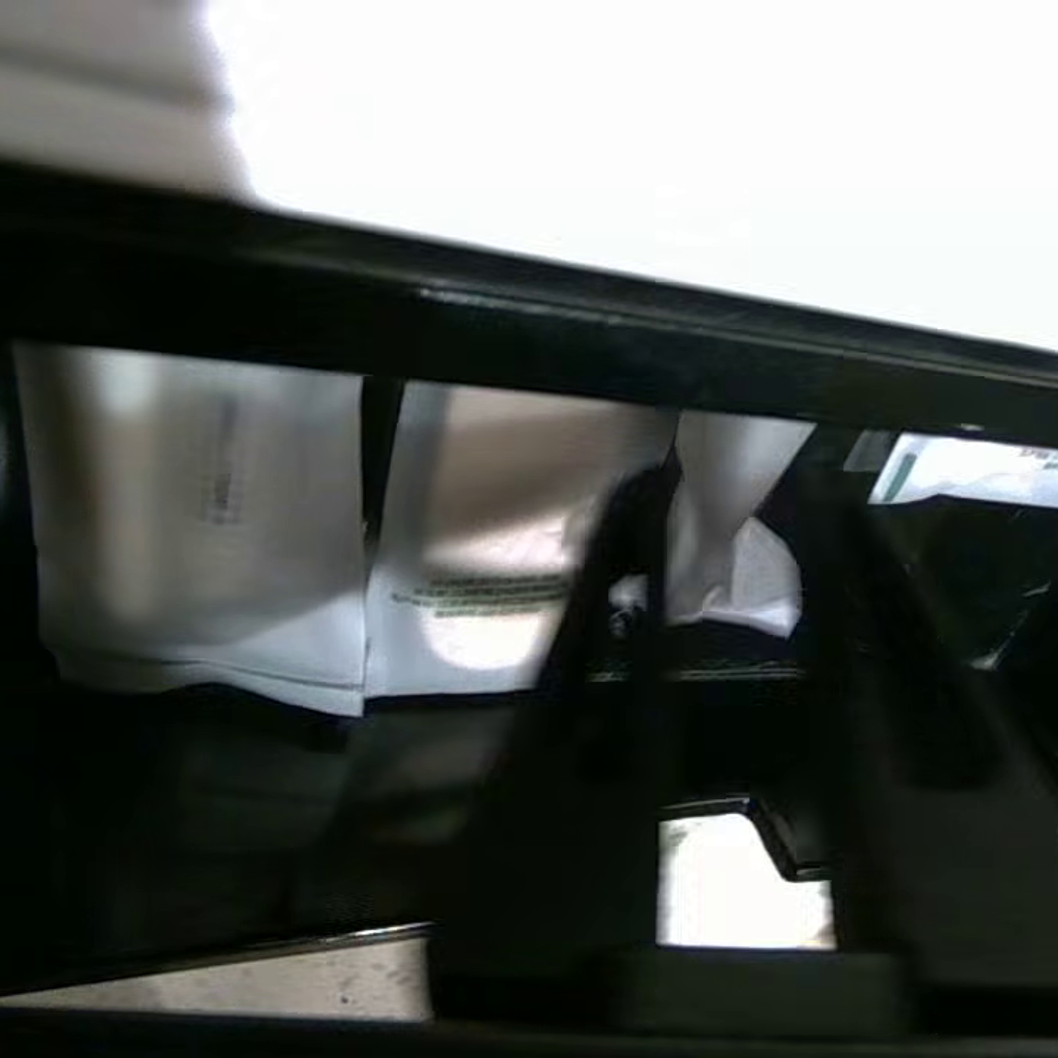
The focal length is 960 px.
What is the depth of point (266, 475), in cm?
11.0
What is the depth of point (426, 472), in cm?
12.6
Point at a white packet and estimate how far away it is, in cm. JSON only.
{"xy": [194, 453], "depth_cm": 10.5}
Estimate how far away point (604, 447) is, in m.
0.133
